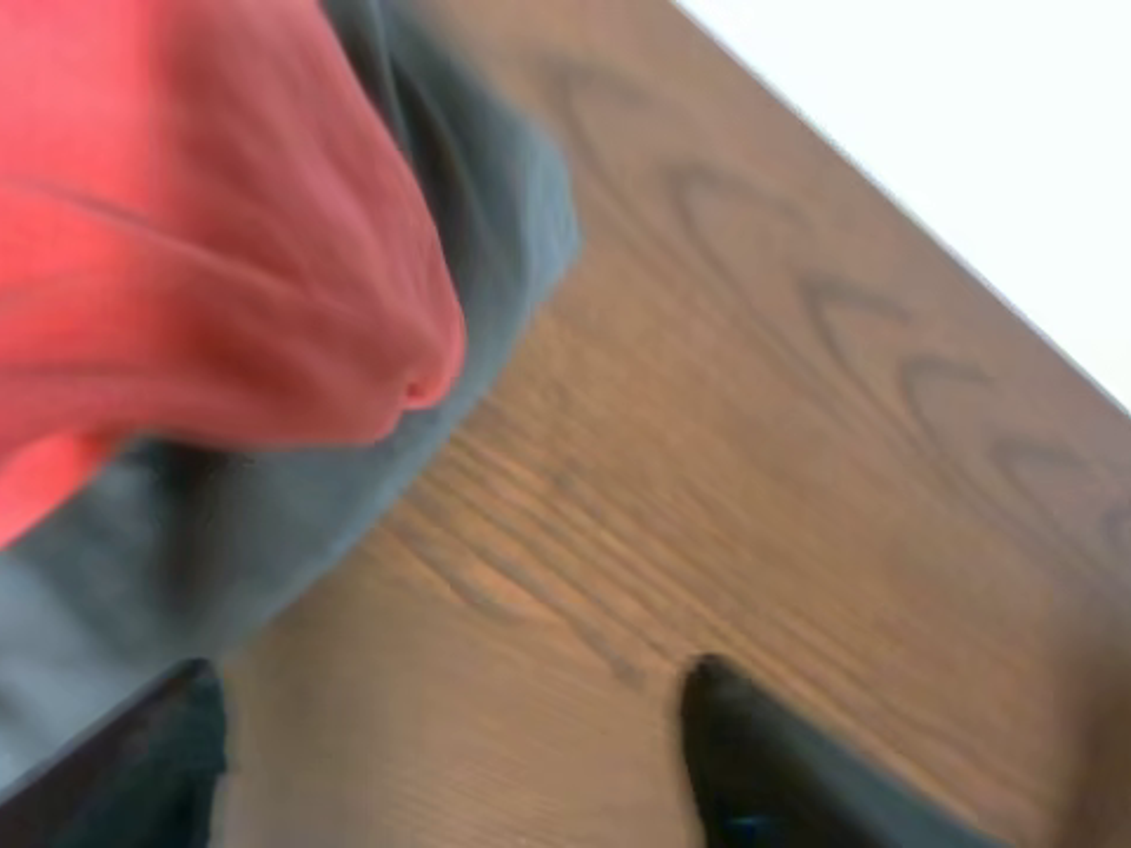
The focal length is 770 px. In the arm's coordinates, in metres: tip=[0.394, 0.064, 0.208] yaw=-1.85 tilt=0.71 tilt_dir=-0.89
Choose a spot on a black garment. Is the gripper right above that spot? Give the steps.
Black garment: at (201, 533)
Where the gripper would land: (246, 590)
Error right in the picture ≈ -0.013 m
Error up in the picture ≈ 0.016 m
Picture right, in the arm's axes = (cos(yaw), sin(yaw)) = (cos(-1.85), sin(-1.85)) = (-0.276, -0.961)
Picture up, in the arm's axes = (-sin(yaw), cos(yaw)) = (0.961, -0.276)
Move = error right × picture right + error up × picture up = -0.013 × (-0.276, -0.961) + 0.016 × (0.961, -0.276) = (0.019, 0.008) m
Target = tip + move = (0.394, 0.064) + (0.019, 0.008) = (0.413, 0.072) m
Length of the move = √(0.019² + 0.008²) = 0.021 m
Lined up (within 0.02 m)? 0.021 ≥ 0.02, so no
